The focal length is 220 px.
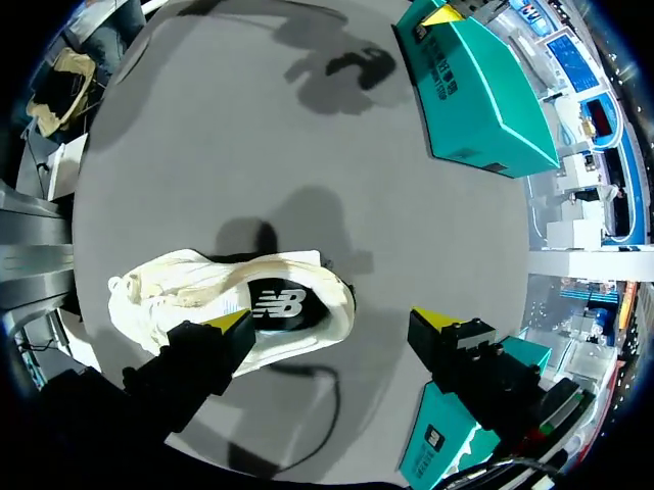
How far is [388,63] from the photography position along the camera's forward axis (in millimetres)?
299

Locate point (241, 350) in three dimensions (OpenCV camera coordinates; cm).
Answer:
(-4.4, 5.6, 8.8)

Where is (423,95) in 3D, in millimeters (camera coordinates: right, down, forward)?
(161, -245, 298)

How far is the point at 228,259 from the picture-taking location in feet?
0.763

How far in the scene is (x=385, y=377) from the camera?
278 millimetres

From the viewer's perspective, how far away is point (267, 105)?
247 millimetres

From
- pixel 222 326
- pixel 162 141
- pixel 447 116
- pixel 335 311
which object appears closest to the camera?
pixel 222 326

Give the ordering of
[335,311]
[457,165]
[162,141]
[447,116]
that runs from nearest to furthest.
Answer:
[335,311]
[162,141]
[447,116]
[457,165]

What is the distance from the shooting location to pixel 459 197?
12.58 inches

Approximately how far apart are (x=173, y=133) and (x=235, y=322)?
27.8 centimetres

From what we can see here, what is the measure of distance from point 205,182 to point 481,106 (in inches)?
14.23

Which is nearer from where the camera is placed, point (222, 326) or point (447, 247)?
point (222, 326)

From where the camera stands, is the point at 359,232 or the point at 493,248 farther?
the point at 493,248

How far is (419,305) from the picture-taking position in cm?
29.3

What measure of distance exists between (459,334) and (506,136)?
0.275 meters

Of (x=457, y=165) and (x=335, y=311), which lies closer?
(x=335, y=311)

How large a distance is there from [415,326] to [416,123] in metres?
0.326

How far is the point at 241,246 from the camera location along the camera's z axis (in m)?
0.237

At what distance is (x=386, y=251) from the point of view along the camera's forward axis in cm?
28.1

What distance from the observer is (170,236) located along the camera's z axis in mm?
214

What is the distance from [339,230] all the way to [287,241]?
65 mm

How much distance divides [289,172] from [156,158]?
19.1 centimetres

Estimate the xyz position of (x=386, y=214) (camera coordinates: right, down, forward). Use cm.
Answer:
(7.3, -2.7, 28.3)
